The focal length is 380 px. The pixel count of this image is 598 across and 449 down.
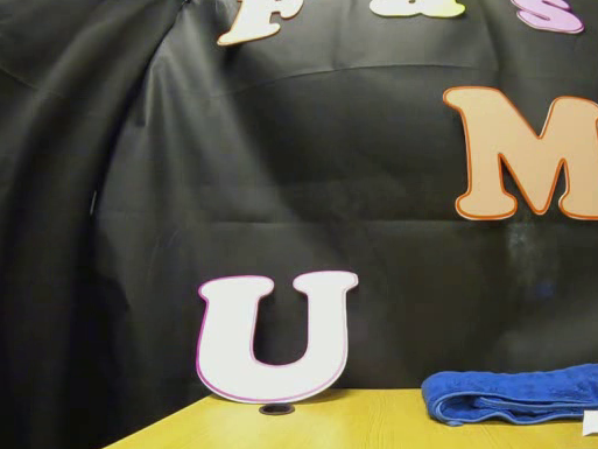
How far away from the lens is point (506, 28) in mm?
691

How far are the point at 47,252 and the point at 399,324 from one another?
2.080ft

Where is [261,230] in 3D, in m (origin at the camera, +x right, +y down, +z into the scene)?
(-0.071, 0.011, 0.714)

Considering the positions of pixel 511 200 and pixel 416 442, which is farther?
pixel 511 200

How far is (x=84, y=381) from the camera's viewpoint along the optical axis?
0.53m

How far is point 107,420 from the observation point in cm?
53.8

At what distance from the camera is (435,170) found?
2.147 feet

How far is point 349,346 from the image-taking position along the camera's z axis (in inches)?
24.84

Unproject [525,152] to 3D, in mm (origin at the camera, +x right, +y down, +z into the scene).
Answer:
(408, -175, 599)

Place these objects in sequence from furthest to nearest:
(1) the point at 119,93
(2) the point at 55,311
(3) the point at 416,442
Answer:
1. (1) the point at 119,93
2. (2) the point at 55,311
3. (3) the point at 416,442

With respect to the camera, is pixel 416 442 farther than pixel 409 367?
No

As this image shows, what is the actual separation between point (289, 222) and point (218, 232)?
0.14 meters

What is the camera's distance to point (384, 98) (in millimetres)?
718

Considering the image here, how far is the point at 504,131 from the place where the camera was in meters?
0.62

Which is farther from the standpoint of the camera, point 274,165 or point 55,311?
point 274,165

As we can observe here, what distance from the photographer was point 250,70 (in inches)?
32.91

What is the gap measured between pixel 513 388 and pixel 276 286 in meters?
0.46

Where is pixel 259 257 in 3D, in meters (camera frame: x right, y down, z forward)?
(-0.076, 0.068, 0.703)

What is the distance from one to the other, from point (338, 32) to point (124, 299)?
80.0cm

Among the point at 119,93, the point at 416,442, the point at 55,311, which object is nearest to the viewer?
the point at 416,442

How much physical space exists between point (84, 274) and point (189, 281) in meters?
0.20

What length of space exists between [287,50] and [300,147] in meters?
0.32

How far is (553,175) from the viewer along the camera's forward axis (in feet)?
1.89
